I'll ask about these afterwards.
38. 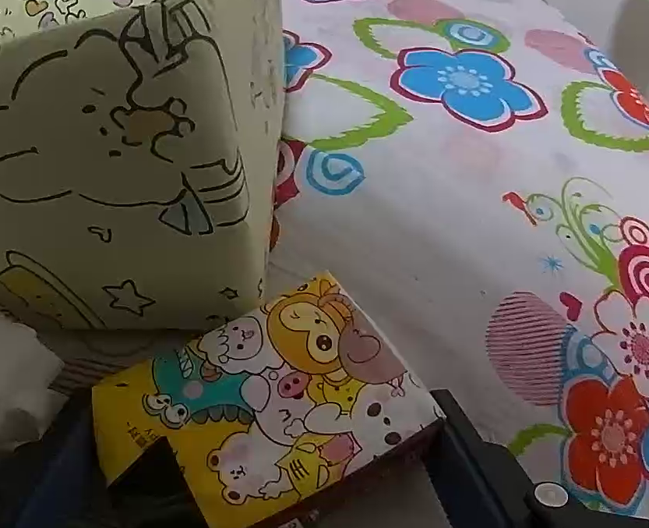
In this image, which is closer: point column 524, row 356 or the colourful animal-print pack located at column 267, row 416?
colourful animal-print pack located at column 267, row 416

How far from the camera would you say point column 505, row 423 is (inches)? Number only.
4.8

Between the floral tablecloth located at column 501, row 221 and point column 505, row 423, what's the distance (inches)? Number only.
3.0

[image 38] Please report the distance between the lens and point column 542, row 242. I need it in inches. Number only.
6.4

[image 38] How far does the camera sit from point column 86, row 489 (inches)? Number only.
3.6

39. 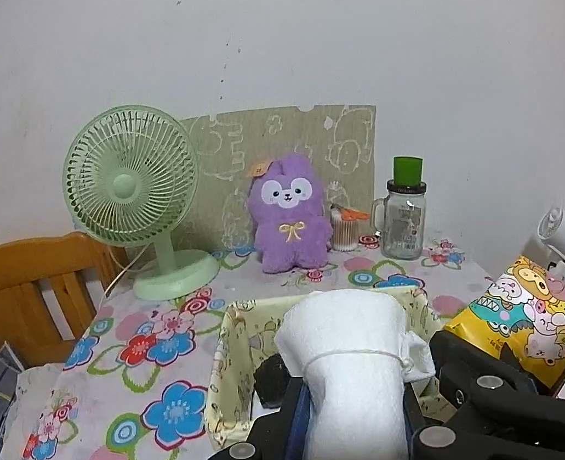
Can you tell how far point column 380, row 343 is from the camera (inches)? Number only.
3.8

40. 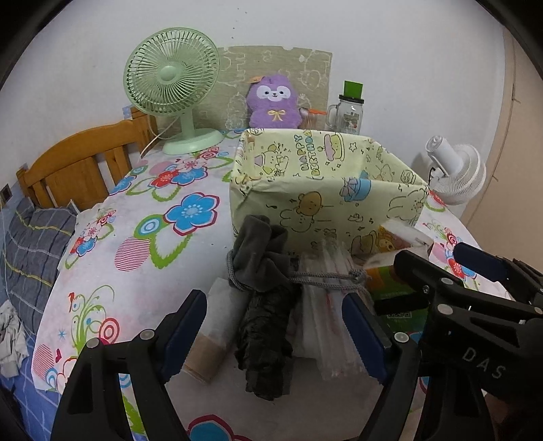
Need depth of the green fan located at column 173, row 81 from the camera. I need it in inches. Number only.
11.7

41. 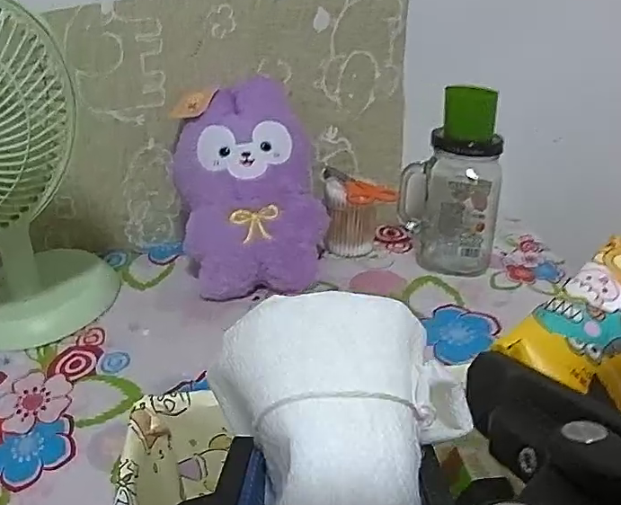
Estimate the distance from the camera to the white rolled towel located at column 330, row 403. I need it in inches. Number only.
3.8

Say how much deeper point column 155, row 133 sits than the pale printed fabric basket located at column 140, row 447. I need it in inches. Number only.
14.0

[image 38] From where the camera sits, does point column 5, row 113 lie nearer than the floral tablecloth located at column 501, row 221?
Yes.

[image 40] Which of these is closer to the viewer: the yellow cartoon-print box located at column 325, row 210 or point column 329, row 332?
point column 329, row 332

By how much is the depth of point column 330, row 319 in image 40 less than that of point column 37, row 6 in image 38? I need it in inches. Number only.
1.7

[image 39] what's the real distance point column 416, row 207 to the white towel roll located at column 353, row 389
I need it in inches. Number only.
21.1

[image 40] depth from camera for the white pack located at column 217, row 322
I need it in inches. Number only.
6.1

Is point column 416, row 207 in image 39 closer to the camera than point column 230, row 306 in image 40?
No.

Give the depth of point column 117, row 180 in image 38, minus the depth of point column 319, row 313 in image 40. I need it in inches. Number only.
-2.0

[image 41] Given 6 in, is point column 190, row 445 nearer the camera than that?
No.

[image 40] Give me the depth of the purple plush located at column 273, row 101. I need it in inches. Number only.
18.1

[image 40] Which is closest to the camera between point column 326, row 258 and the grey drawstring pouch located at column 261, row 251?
grey drawstring pouch located at column 261, row 251

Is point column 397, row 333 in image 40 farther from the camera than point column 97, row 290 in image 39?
No.

